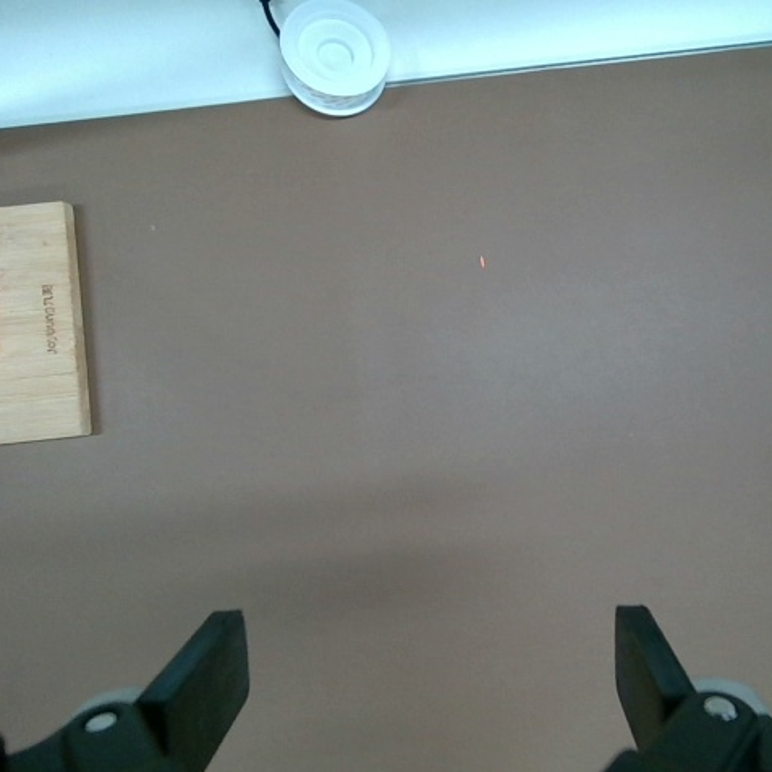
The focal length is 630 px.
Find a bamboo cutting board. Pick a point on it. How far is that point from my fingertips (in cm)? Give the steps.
Where the fingertips would meet: pixel (432, 619), depth ≈ 16.4 cm
Bamboo cutting board: pixel (28, 395), depth ≈ 62.2 cm
Ahead = object depth - fingertip depth = 62.2 - 16.4 = 45.8 cm
Right of the fingertips ≈ -43.6 cm
Down from the fingertips ≈ -5.5 cm
Total distance = √(ahead² + right² + down²) = √(45.8² + (-43.6)² + (-5.5)²) = 63.5 cm
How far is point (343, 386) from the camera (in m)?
0.640
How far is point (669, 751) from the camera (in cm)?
9.2
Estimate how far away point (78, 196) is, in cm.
64.9
